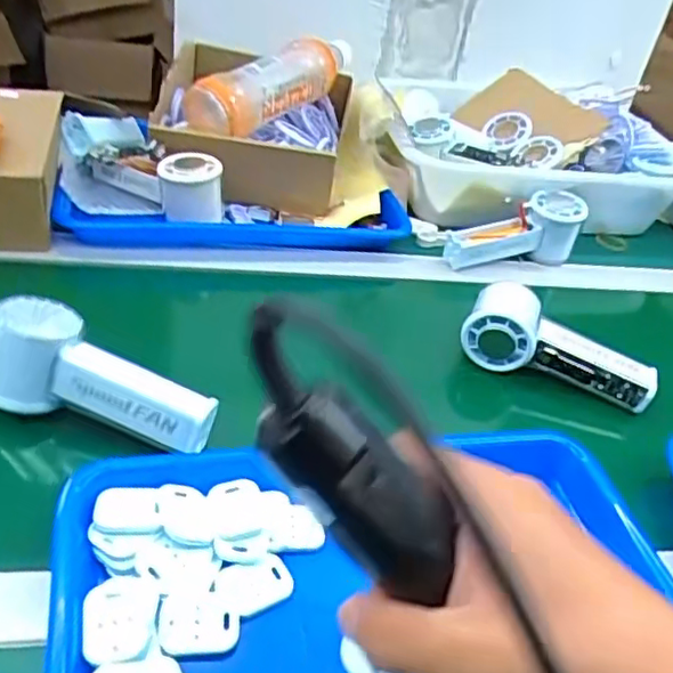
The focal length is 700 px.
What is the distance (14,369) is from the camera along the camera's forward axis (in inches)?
17.14

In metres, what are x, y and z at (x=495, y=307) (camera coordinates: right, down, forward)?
(0.133, -0.024, 0.586)

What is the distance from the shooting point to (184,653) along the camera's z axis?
0.337m

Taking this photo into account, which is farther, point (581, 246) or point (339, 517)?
point (581, 246)

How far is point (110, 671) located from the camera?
314 millimetres

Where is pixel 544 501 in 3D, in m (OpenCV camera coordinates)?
(0.076, 0.060, 0.256)

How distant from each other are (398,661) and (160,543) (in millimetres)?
179

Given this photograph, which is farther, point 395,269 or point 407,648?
point 395,269

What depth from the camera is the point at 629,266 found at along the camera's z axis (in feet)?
2.465

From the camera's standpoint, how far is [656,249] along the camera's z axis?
79.8 cm

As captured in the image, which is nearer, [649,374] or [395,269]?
[649,374]

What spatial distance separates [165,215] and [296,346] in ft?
0.627

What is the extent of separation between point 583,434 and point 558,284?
0.183 m

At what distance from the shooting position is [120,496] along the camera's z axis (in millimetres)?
385

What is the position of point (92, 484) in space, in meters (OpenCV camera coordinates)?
(-0.133, 0.081, 0.383)

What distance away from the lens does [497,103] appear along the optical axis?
0.880 metres

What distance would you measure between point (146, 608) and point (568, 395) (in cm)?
36.6

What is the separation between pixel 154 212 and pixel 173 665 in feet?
1.454

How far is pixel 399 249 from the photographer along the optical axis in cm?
69.7

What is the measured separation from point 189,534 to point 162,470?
0.140ft

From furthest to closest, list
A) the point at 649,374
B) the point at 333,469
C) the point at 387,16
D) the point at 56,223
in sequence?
the point at 387,16 → the point at 56,223 → the point at 649,374 → the point at 333,469

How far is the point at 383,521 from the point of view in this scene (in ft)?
0.756

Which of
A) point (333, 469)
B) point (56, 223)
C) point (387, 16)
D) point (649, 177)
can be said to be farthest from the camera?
point (387, 16)
